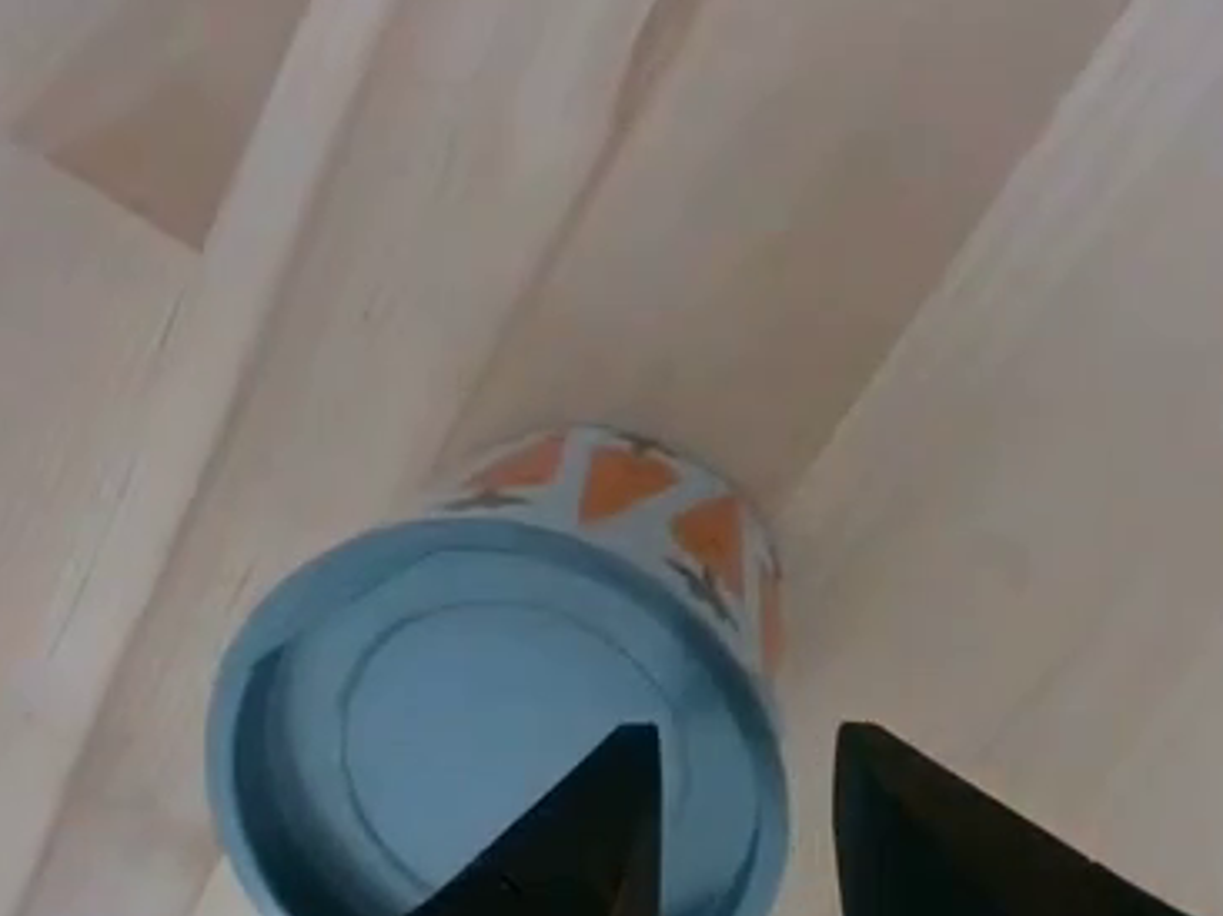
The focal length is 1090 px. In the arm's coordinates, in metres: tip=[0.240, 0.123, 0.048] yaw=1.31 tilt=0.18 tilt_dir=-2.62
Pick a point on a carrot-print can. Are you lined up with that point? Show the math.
Carrot-print can: pixel (499, 783)
Spot straight below the gripper: (742, 756)
Gap right in the picture ≈ -0.027 m
Gap up in the picture ≈ -0.006 m
Picture right, in the arm's axes = (cos(yaw), sin(yaw)) = (cos(1.31), sin(1.31)) = (0.258, 0.966)
Picture up, in the arm's axes = (-sin(yaw), cos(yaw)) = (-0.966, 0.258)
Move = gap right · picture right + gap up · picture up = -0.027 · (0.258, 0.966) + (-0.006) · (-0.966, 0.258) = (-0.001, -0.028) m
New position = tip + move = (0.240, 0.123) + (-0.001, -0.028) = (0.239, 0.095) m
Length of the move = √((-0.001)² + (-0.028)²) = 0.028 m
Lined up (within 0.02 m)? 0.028 ≥ 0.02, so no
